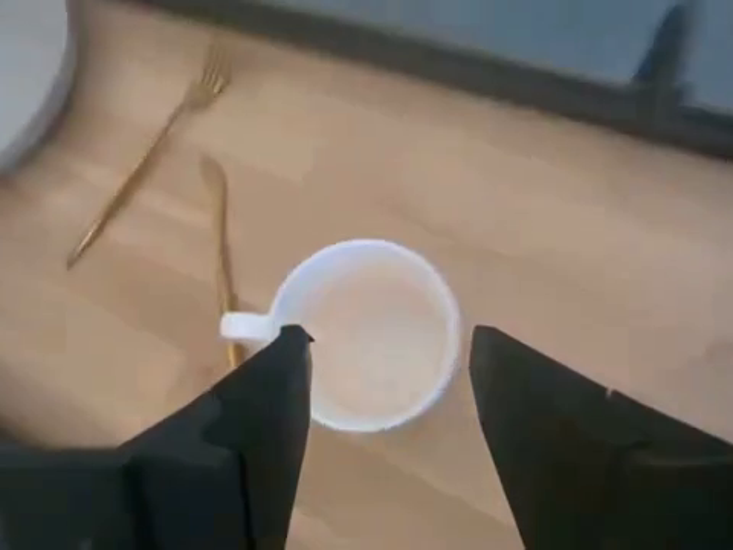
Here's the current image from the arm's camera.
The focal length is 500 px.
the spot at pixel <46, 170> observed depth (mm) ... 388
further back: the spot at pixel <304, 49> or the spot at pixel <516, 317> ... spot at pixel <304, 49>
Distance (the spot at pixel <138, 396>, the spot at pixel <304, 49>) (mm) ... 284
